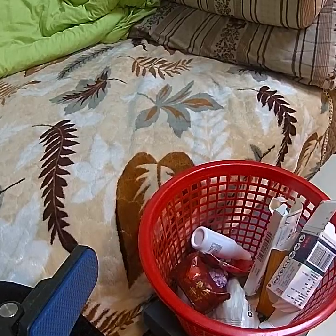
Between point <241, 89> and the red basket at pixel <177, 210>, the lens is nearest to the red basket at pixel <177, 210>.
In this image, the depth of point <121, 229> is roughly 30 cm.
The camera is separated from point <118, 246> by 29 cm.
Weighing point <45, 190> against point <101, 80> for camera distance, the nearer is point <45, 190>.
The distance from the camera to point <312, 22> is 48 cm.
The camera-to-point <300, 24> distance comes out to 48 cm.
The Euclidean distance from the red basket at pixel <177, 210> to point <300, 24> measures 44 cm.
